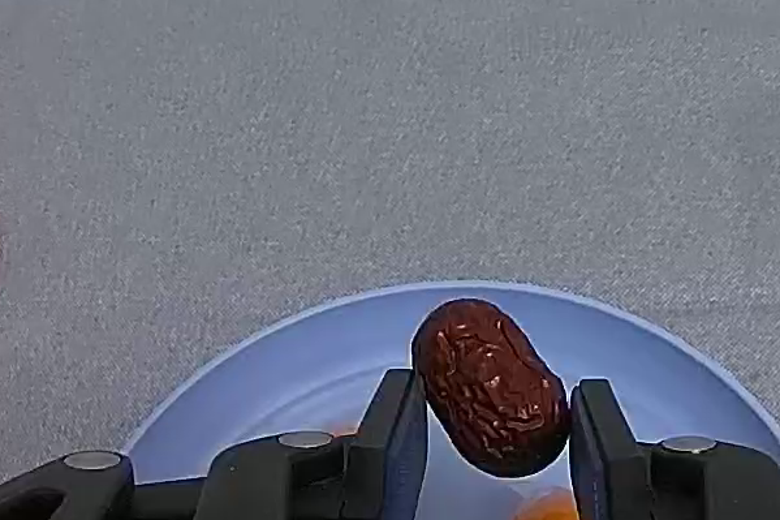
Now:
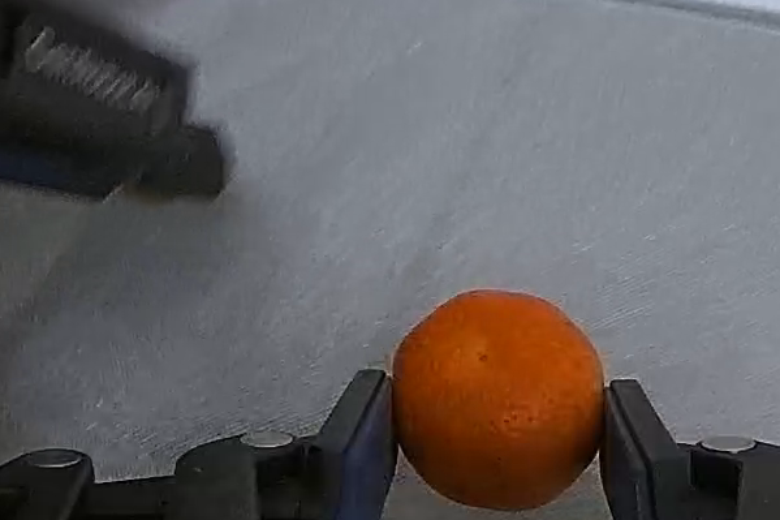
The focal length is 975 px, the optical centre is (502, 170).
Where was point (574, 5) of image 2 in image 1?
out of view
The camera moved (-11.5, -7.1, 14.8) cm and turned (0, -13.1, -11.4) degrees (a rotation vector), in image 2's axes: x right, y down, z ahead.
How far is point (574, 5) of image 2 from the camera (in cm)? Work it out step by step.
Same point in image 1: out of view, so can't triangulate
Depth ≈ 33.6 cm
